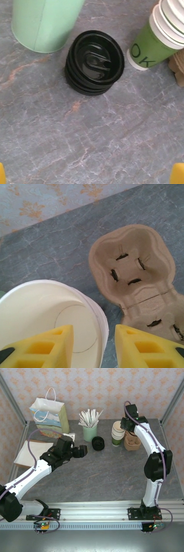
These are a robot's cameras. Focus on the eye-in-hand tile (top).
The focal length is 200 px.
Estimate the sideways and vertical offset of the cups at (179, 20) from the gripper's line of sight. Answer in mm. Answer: The offset is 134 mm right and 46 mm up.
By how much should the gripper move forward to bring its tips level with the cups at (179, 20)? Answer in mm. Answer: 246 mm from the fingertips.
